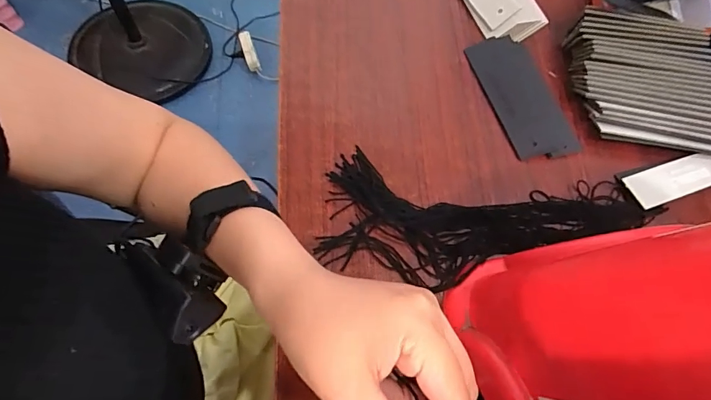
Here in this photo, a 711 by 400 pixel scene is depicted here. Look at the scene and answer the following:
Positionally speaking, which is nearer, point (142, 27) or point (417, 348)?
point (417, 348)

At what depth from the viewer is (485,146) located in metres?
0.376

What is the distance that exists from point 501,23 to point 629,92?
5.27 inches

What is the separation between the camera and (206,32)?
1361mm

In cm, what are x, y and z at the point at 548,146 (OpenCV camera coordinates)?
(16.9, -4.7, 37.1)

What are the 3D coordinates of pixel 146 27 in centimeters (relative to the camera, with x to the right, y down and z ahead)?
(-64.5, -53.4, 131.2)

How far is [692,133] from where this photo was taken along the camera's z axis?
1.248 feet

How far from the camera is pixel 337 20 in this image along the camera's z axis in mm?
415

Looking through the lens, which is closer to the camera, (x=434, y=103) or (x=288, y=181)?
(x=288, y=181)

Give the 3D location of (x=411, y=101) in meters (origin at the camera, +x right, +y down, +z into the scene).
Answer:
(0.051, -0.089, 0.383)

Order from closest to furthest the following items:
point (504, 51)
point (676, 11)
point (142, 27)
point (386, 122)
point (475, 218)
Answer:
point (475, 218)
point (386, 122)
point (504, 51)
point (676, 11)
point (142, 27)

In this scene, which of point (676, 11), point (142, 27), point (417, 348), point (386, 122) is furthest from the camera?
point (142, 27)

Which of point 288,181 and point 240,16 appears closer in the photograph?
point 288,181

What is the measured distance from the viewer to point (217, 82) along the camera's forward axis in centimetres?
129.0

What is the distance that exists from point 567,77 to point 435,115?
14.8 cm

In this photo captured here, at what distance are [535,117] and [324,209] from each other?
0.209 m

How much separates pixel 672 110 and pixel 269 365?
46.5cm

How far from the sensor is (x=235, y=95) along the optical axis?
1.292 m

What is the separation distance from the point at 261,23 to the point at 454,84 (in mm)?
1174

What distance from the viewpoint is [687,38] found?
1.310 ft

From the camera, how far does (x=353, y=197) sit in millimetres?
339

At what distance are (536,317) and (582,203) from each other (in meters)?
0.158

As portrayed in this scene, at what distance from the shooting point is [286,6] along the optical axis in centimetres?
42.6
